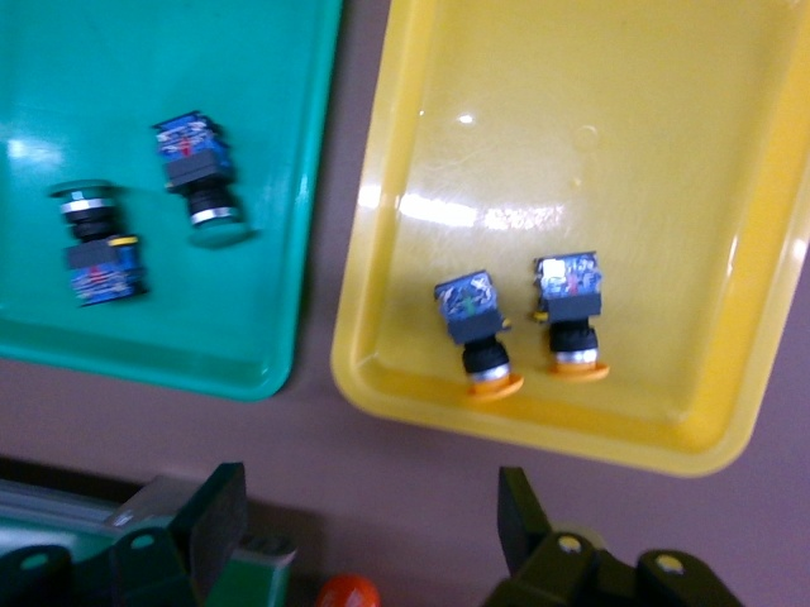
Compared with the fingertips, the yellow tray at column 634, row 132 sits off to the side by 6.1 inches to the right.
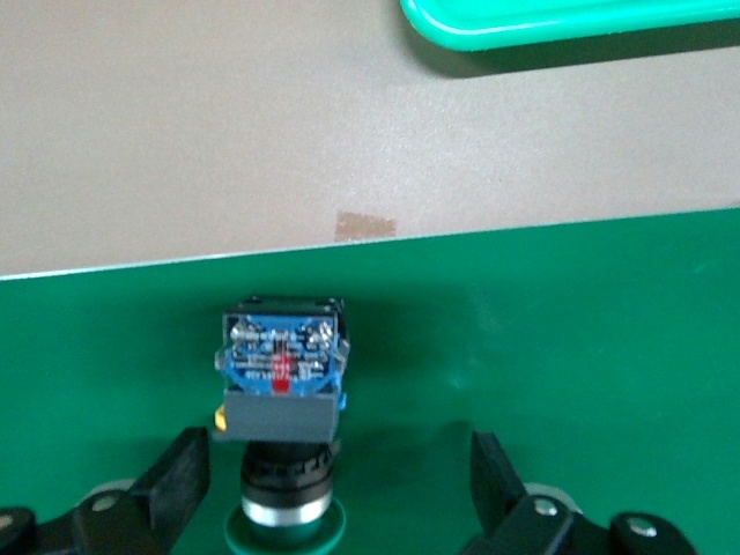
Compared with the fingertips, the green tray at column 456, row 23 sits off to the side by 1.8 inches to the right.
